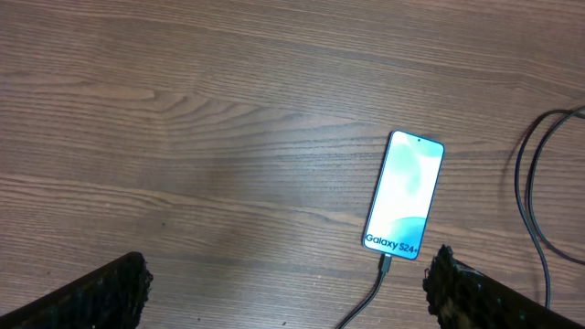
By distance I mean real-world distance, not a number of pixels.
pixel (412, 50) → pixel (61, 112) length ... 0.453 m
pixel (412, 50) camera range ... 0.401 m
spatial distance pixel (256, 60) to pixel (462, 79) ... 0.281 m
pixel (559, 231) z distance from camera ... 0.410 m
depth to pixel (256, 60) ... 0.380 m
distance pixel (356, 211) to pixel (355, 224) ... 0.016 m
